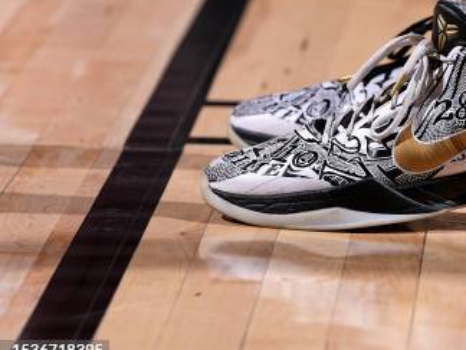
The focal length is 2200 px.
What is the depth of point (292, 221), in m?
1.553
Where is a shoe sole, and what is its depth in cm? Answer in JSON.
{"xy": [391, 199], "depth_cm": 154.6}
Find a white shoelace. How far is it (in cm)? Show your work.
Pixel: (397, 91)
Edges: (327, 141), (432, 45)
Apparent size = √((432 − 327)² + (141 − 45)²) = 142 px
Real size ≈ 10.1 cm
Depth = focal length × real size / apparent size = 2200 × 10.1 / 142 = 156.5 cm
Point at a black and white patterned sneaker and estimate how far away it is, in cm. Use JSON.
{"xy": [423, 136], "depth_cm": 153.4}
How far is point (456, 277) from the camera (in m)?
1.489
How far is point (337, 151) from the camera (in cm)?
156.0
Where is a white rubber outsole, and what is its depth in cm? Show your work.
Pixel: (311, 216)
Edges: (204, 199), (443, 211)
Apparent size = √((443 − 204)² + (211 − 199)²) = 239 px
Real size ≈ 16.8 cm
Depth = focal length × real size / apparent size = 2200 × 16.8 / 239 = 154.6 cm
